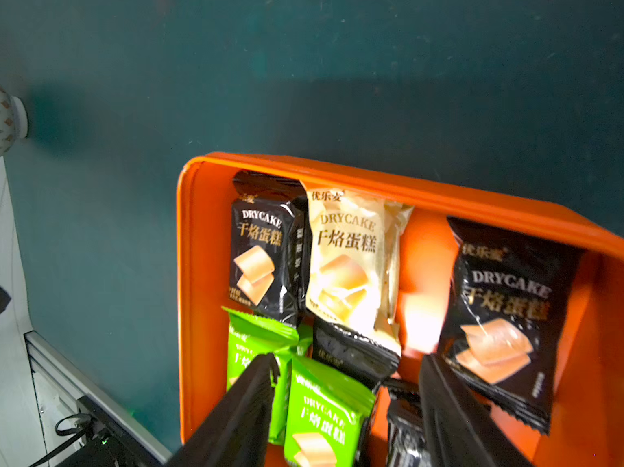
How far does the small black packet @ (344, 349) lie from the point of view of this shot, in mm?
That's 154 mm.
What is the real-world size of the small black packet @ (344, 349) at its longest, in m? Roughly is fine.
Probably 0.05 m.
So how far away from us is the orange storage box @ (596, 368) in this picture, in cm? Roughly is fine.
10 cm or so.
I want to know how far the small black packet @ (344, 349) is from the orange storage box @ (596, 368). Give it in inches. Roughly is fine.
Somewhere around 4 in.
